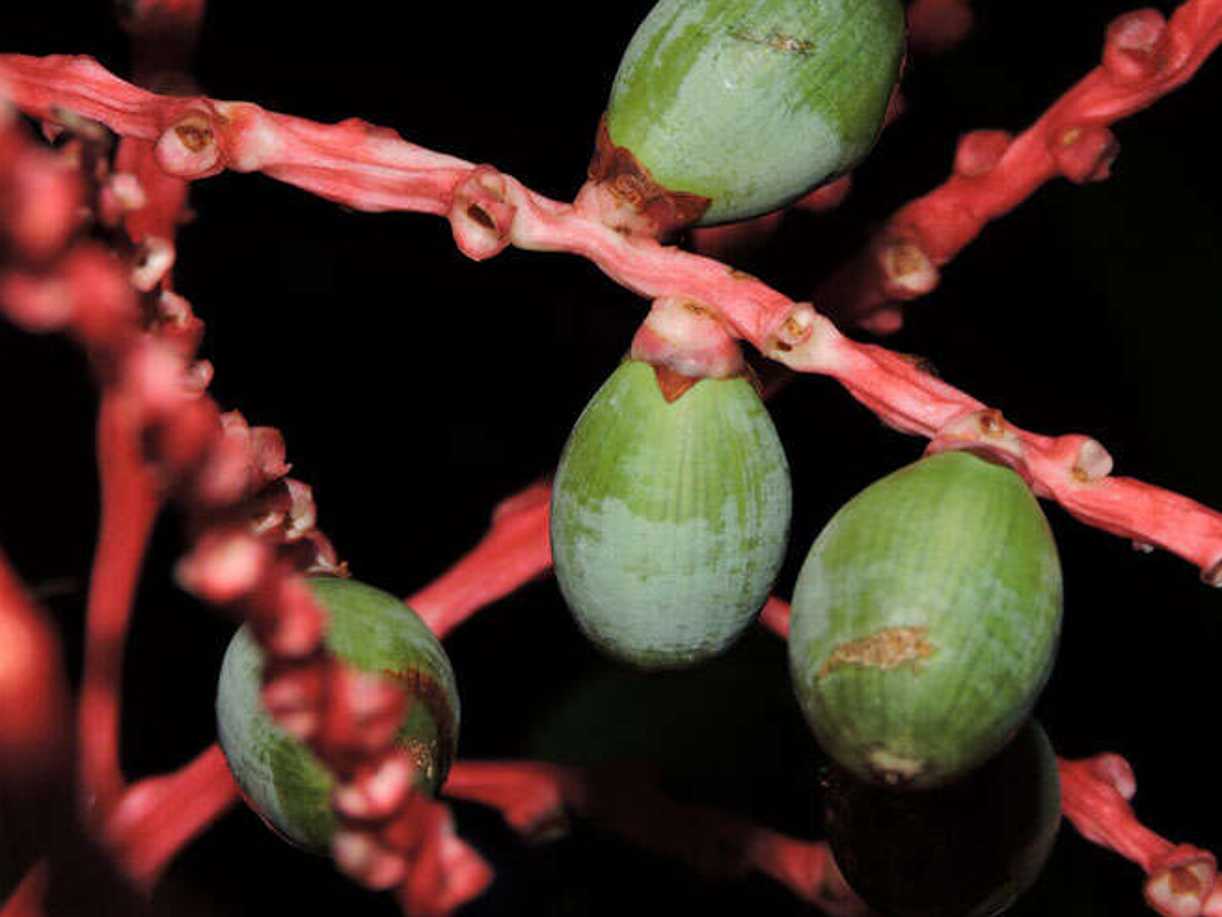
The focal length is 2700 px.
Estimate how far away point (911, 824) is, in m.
0.127
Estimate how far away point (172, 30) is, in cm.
14.3
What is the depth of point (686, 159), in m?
0.120
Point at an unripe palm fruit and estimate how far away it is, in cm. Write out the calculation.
Position in the image: (671, 513)
Edge pixels: (652, 666), (682, 375)
Size in pixels = sqrt((682 - 652)^2 + (666 - 375)^2) = 293 px
Physical size: about 1.3 cm
Distance = focal length * physical size / size in pixels = 2700 * 1.3 / 293 = 12.0 cm
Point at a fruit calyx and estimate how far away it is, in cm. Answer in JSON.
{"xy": [634, 194], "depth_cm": 12.1}
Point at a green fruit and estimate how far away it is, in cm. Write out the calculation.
Position in the image: (924, 621)
Edge pixels: (872, 781), (980, 461)
Size in pixels = sqrt((980 - 872)^2 + (781 - 461)^2) = 338 px
Physical size: about 1.4 cm
Distance = focal length * physical size / size in pixels = 2700 * 1.4 / 338 = 11.2 cm
